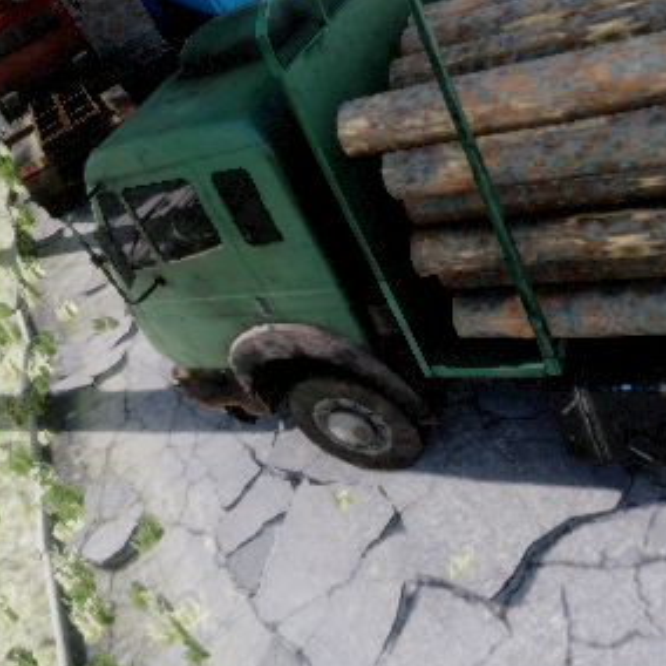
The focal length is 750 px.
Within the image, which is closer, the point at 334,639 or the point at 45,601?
the point at 334,639

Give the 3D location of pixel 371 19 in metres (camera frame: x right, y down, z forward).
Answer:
(0.26, -2.12, 4.80)

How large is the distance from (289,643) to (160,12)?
17.1m

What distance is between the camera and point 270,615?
659 cm

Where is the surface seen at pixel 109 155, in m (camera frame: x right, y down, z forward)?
(-1.68, -1.34, 5.42)

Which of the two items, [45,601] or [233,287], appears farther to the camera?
[45,601]

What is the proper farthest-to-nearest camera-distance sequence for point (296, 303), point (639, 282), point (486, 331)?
point (296, 303)
point (486, 331)
point (639, 282)

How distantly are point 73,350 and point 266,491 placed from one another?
4989 mm

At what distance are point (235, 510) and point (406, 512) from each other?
178cm

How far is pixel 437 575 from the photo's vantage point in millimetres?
6081

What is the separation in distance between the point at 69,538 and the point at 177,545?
143 cm

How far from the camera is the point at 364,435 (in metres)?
6.75

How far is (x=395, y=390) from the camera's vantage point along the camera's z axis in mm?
5931

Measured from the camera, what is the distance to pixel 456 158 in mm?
4046

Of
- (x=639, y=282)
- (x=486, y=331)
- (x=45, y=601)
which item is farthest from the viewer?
(x=45, y=601)

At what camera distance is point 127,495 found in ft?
27.4

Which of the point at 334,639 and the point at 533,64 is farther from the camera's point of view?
the point at 334,639

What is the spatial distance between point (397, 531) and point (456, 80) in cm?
407

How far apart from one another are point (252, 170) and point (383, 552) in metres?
3.42

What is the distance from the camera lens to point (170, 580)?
7299mm

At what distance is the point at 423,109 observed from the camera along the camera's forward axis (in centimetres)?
388

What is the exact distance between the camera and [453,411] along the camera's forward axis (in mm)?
7307

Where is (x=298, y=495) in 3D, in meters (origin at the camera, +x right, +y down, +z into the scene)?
(-0.33, 1.43, 7.26)
